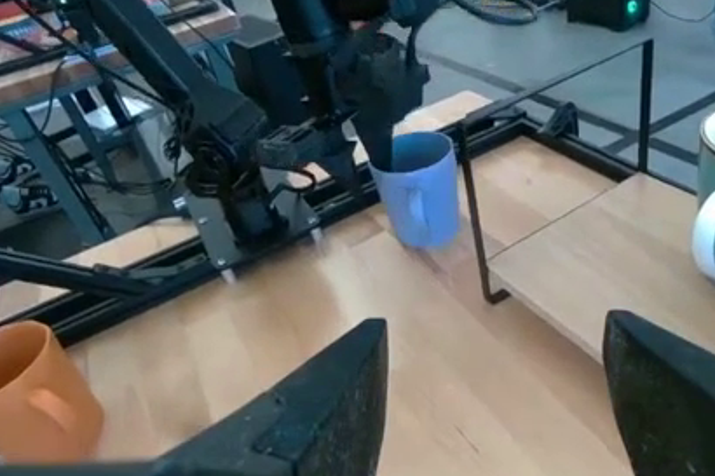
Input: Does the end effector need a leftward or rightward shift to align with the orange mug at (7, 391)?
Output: left
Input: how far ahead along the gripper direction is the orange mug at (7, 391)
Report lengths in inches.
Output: 9.5
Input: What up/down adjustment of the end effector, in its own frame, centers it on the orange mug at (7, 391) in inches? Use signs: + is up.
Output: -6.8
